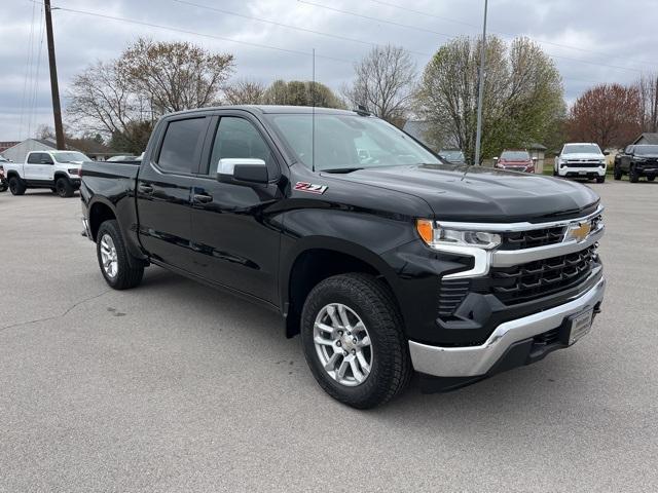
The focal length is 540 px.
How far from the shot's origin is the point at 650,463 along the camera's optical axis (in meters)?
2.72

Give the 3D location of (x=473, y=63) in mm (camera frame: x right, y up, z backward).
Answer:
(8795, 11174, -32906)

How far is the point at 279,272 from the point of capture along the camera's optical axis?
3631 mm

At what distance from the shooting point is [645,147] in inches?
991

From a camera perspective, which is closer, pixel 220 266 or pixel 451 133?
pixel 220 266

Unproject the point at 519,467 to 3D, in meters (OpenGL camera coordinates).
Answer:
(0.95, -1.11, -2.71)

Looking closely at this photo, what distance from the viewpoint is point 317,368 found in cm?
346

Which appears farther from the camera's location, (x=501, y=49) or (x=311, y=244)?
(x=501, y=49)

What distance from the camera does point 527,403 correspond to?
3377 millimetres

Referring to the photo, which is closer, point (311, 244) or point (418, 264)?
point (418, 264)

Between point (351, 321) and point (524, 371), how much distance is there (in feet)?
4.73

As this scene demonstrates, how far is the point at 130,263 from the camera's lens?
18.9ft

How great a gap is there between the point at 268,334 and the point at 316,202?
1.72 metres

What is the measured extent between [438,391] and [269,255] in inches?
57.3

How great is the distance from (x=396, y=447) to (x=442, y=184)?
1.49 meters

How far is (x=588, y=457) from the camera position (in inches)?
109

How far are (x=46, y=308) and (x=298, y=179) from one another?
11.2 feet

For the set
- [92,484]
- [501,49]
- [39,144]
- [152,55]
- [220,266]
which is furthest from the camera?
[39,144]

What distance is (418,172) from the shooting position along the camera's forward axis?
12.0 feet

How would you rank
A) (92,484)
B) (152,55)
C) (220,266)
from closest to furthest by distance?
(92,484)
(220,266)
(152,55)

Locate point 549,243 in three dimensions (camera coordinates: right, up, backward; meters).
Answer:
(1.21, 0.01, -2.96)

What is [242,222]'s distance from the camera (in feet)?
12.7

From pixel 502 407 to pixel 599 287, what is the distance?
38.6 inches
